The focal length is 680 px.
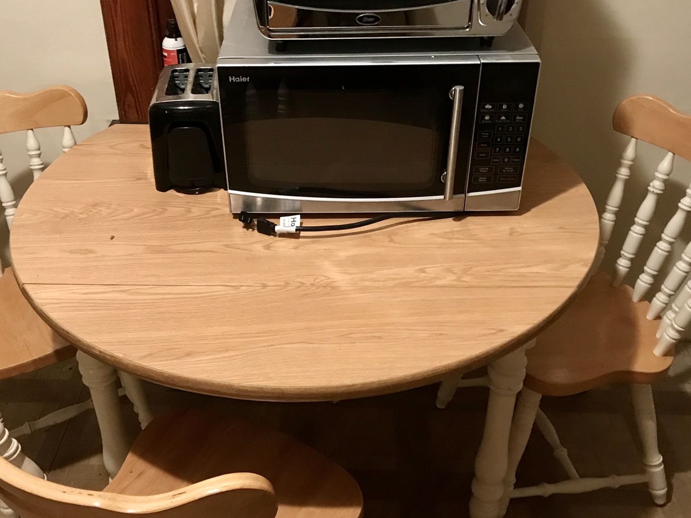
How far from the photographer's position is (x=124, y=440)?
1274 mm

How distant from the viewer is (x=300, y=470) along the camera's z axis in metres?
1.12

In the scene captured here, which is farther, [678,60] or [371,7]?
[678,60]

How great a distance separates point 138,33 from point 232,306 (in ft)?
2.68

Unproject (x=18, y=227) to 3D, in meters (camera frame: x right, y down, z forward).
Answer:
(-0.56, -0.05, 1.15)

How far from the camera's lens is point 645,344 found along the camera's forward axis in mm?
1381

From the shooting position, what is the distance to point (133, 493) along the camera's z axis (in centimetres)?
106

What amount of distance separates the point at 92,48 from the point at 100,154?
13.6 inches

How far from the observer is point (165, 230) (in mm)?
1145

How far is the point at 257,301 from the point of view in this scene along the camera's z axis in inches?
39.5

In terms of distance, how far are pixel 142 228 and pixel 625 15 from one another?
1.13 metres

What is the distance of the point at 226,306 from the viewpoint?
990 millimetres

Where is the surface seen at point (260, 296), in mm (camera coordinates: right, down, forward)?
(-127, 56, 1013)

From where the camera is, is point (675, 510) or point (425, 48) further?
point (675, 510)

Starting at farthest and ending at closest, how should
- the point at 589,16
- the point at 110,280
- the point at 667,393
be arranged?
the point at 667,393 > the point at 589,16 > the point at 110,280

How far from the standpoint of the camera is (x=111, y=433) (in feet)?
4.07

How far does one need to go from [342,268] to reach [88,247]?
0.41 m

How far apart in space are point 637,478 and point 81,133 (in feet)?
5.12

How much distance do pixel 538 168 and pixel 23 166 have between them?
127 cm

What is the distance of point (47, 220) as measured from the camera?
116 cm

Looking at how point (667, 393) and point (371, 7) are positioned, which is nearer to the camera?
point (371, 7)

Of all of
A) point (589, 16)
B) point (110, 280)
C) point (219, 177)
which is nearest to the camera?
point (110, 280)

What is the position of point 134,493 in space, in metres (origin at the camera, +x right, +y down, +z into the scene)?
(-0.34, 0.37, 1.06)
